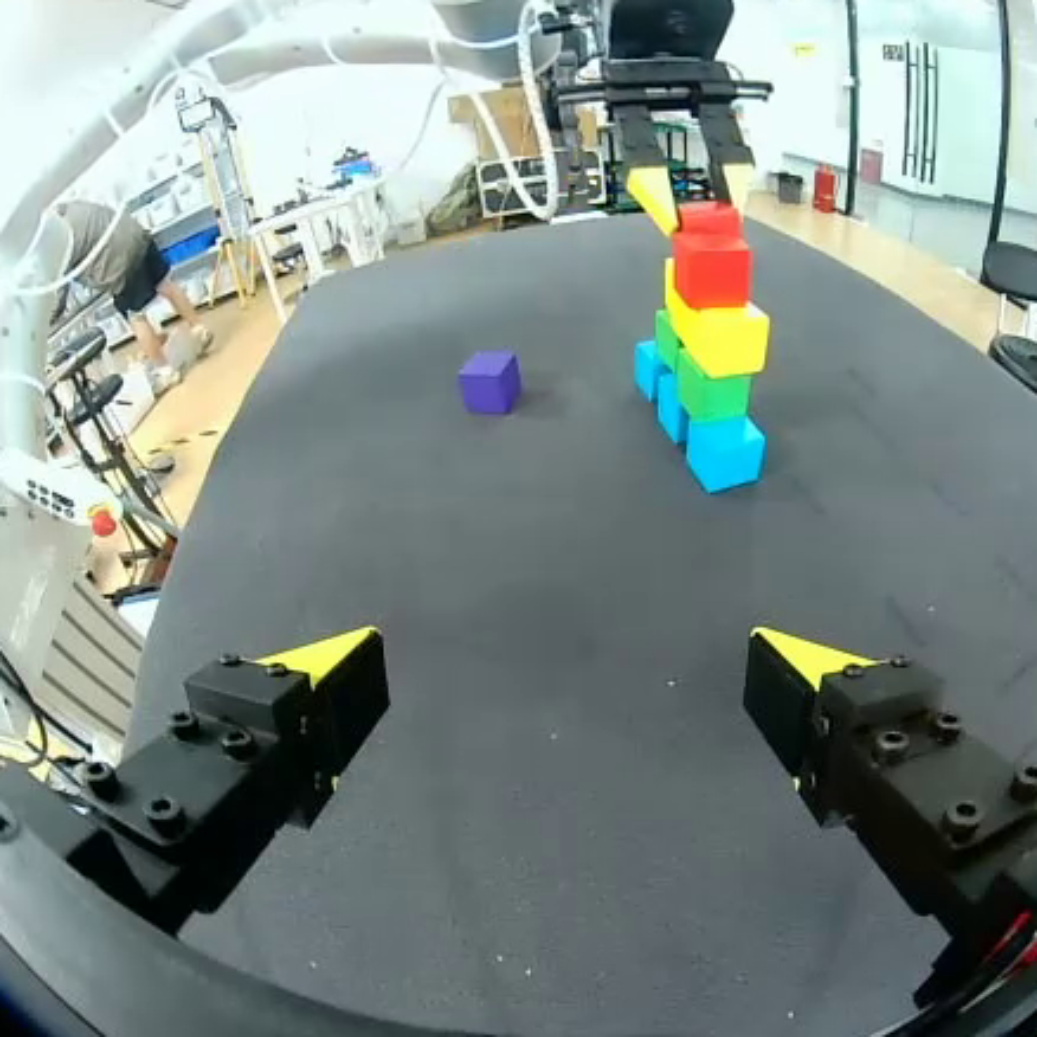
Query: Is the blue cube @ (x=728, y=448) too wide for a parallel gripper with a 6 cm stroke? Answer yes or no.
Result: No
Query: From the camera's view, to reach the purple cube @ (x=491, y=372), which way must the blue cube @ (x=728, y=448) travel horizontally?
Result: left
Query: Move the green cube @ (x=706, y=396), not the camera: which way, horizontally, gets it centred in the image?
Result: left
